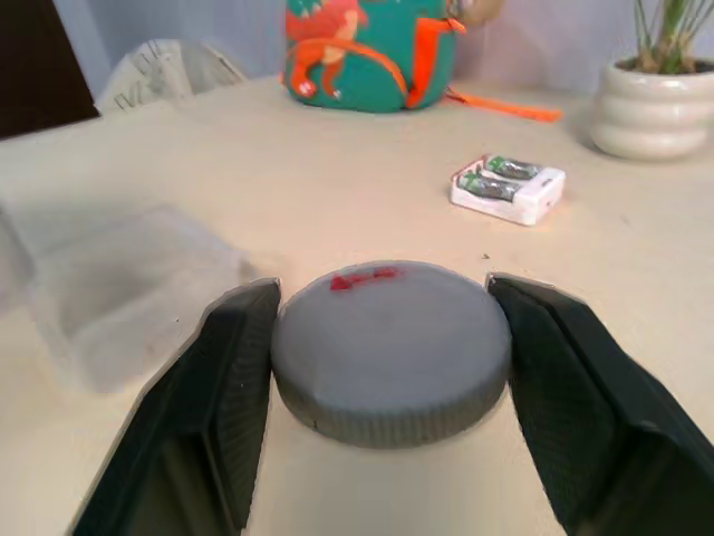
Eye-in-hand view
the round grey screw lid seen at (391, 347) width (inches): 1.8
